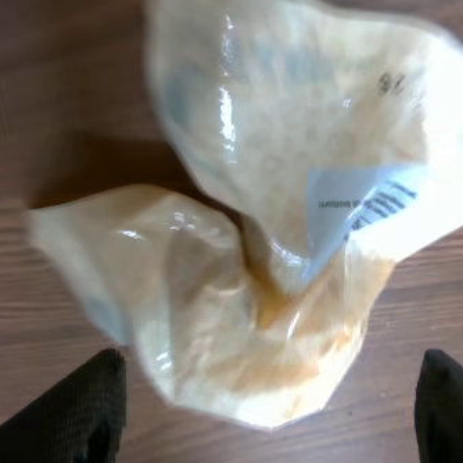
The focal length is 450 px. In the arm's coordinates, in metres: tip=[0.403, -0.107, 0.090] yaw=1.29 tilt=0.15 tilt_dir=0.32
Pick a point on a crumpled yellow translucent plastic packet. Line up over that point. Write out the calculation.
Crumpled yellow translucent plastic packet: at (277, 228)
Where the gripper would land: (243, 170)
Error right in the image ≈ 0.007 m
Error up in the image ≈ 0.010 m, after correcting for the viewing angle (in raw pixels, the point is below the landing spot)
Image right, in the arm's axes = (cos(yaw), sin(yaw)) = (cos(1.29), sin(1.29)) = (0.277, 0.961)
Image up, in the arm's axes = (-sin(yaw), cos(yaw)) = (-0.961, 0.277)
Move = error right × image right + error up × image up = 0.007 × (0.277, 0.961) + 0.010 × (-0.961, 0.277) = (-0.008, 0.009) m
Goal = tip + move = (0.403, -0.107) + (-0.008, 0.009) = (0.395, -0.098) m
Distance to move = √((-0.008)² + 0.009²) = 0.012 m
Lined up before moving (within 0.02 m)? 0.012 < 0.02, so yes
